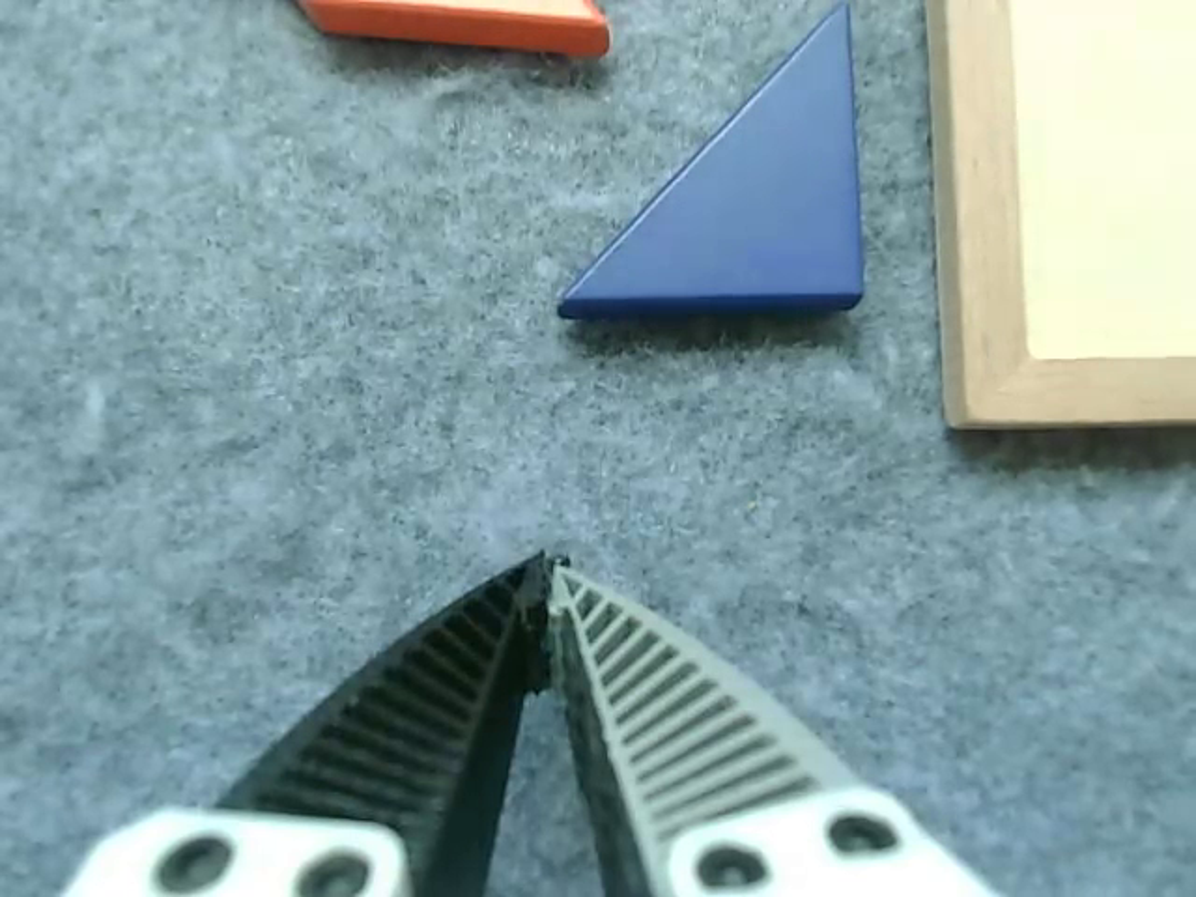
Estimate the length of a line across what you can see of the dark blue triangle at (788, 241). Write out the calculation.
Physical size ≈ 3.3 cm
Edge pixels: (697, 154), (854, 303)
Size in pixels = √((854 − 697)² + (303 − 154)²) = 216 px
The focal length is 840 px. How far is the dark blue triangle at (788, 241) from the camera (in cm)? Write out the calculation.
Distance from the camera = focal length × physical size / size in pixels = 840 × 3.3 / 216 = 12.8 cm
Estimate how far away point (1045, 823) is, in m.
0.13
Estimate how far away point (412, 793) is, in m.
0.08
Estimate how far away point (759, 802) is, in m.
0.08
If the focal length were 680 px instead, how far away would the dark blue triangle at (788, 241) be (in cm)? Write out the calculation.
Distance from the camera = focal length × physical size / size in pixels = 680 × 3.3 / 216 = 10.4 cm
